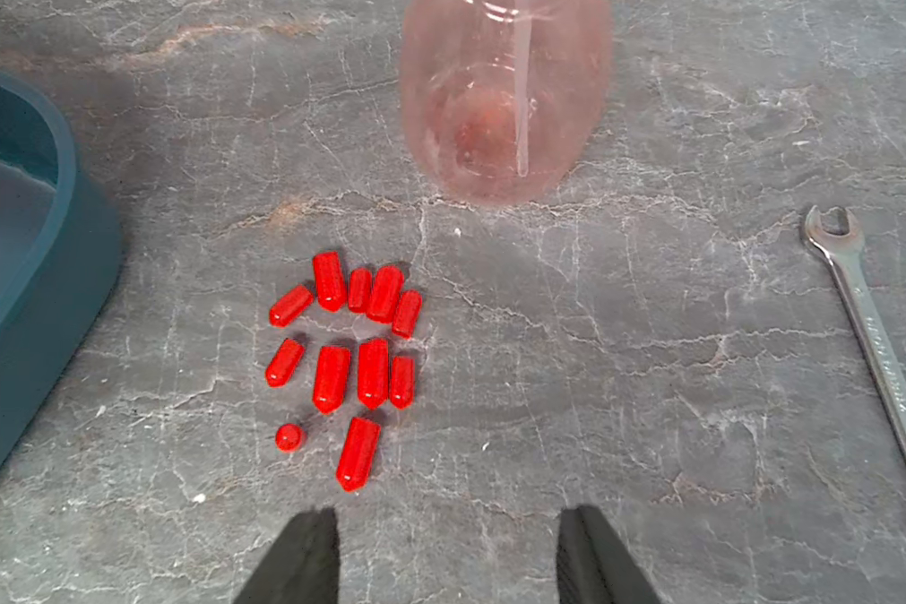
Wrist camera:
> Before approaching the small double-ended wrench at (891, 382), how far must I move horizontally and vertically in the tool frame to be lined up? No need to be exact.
Right: 7 inches; down: 3 inches
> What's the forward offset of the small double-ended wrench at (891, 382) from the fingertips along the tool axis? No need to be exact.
5 inches
